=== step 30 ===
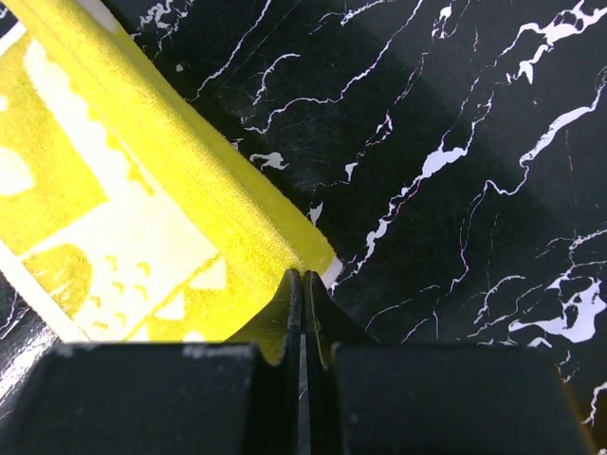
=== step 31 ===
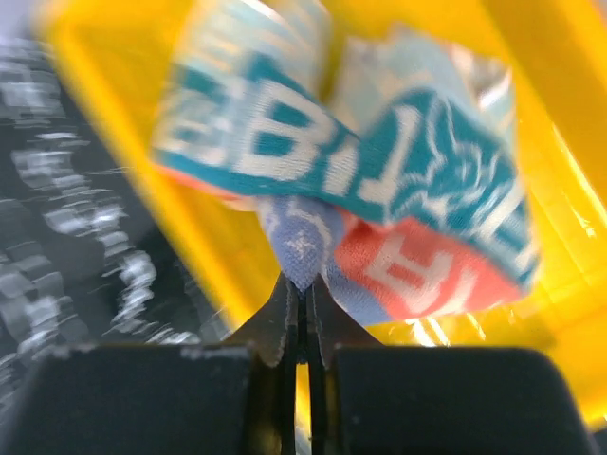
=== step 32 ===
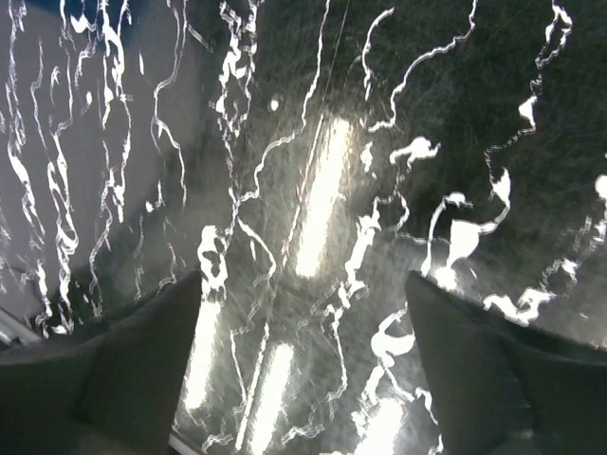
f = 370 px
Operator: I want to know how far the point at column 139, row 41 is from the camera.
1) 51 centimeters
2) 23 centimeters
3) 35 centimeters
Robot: 2
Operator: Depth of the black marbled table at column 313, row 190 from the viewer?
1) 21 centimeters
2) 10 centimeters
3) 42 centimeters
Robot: 1
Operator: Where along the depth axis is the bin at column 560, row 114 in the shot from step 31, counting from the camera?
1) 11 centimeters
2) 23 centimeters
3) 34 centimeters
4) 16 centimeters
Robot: 2
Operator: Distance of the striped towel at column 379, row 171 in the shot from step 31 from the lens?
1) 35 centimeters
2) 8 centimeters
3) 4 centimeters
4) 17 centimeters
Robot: 4
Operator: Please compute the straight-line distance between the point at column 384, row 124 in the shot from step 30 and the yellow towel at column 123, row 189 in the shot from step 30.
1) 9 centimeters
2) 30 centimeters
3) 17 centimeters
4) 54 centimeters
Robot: 3
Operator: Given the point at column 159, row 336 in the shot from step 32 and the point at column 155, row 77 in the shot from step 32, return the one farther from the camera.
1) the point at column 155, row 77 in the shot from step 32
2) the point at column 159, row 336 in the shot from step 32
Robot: 1
